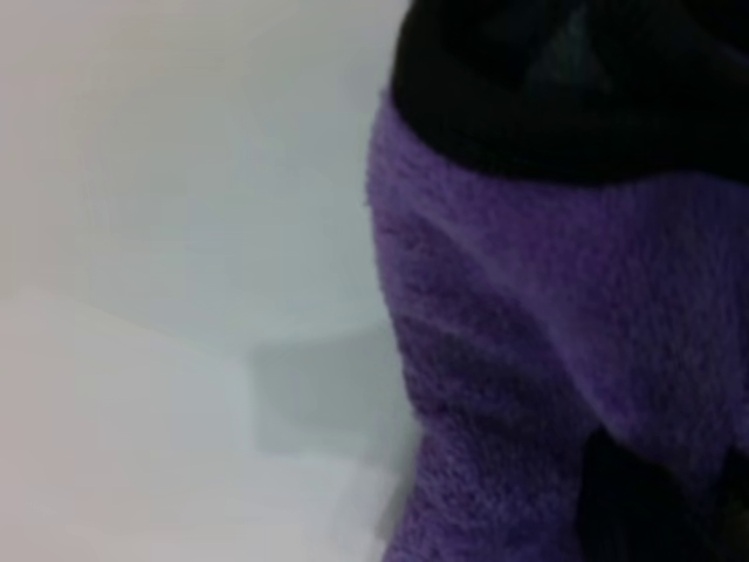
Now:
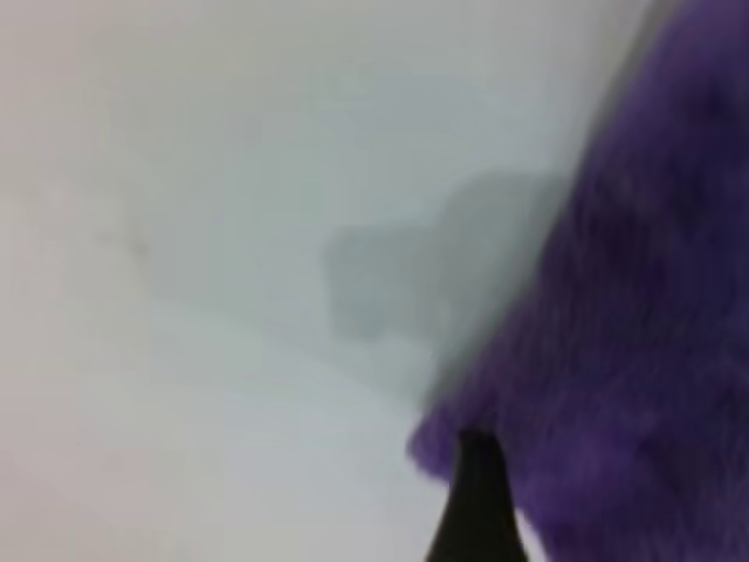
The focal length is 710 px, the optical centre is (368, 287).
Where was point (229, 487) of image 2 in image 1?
out of view
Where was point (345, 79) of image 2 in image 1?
out of view
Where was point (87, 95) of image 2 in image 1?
out of view
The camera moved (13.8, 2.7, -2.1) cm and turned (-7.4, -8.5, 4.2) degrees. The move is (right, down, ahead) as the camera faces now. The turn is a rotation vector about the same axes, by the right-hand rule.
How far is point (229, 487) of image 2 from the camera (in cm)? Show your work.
Match in image 1: out of view, so can't triangulate
Estimated depth ≈ 17.4 cm
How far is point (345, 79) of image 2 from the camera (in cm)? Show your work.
Match in image 1: out of view, so can't triangulate
Estimated depth ≈ 11.0 cm
